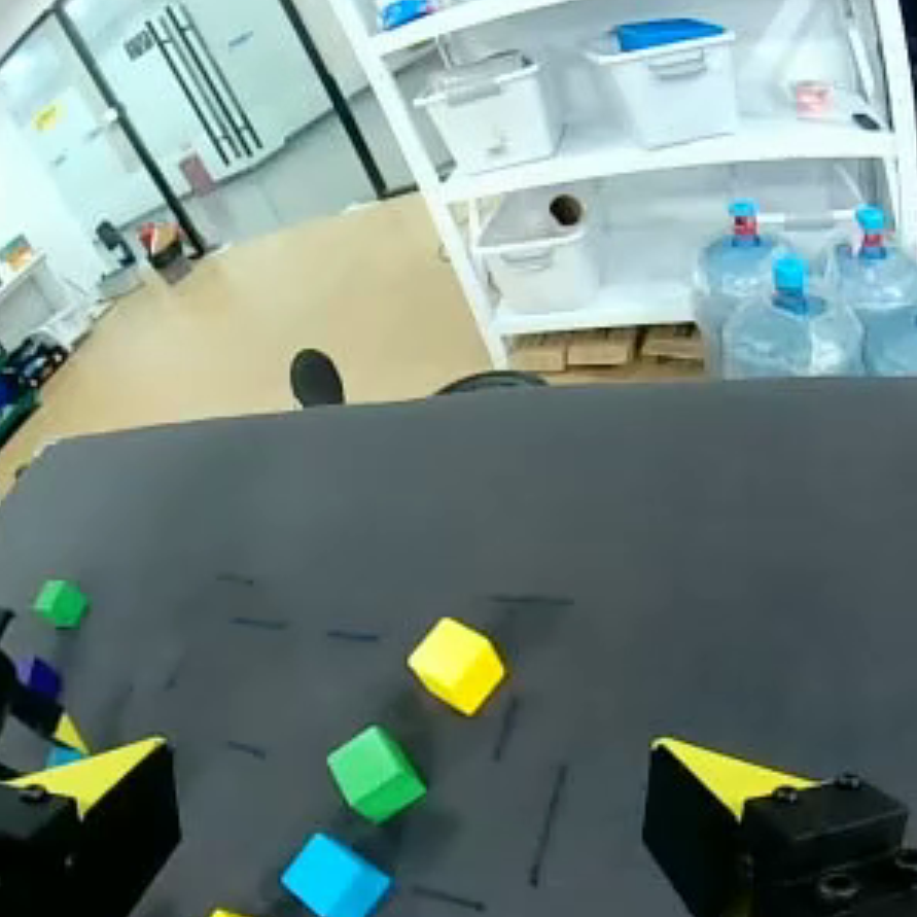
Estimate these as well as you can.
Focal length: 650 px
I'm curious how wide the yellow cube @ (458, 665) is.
About 40 millimetres

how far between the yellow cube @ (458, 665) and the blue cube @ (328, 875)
About 113 millimetres

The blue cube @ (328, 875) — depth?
About 247 millimetres

